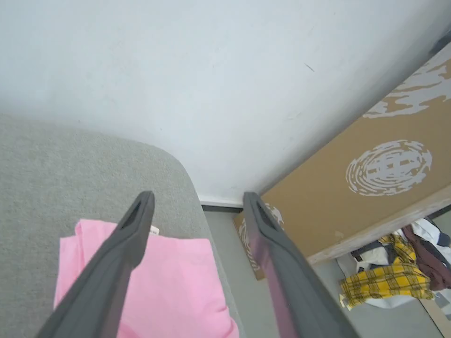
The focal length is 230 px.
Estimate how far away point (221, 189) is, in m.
0.81
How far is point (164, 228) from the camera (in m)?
0.31
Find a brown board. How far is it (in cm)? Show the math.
Pixel: (417, 136)
Edge pixels: (380, 100), (449, 184)
Apparent size = sqrt((449 - 380)**2 + (184 - 100)**2) = 109 px
Physical size ~ 21.9 cm
Depth = focal length * physical size / apparent size = 230 * 21.9 / 109 = 46.2 cm
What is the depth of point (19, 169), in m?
0.26
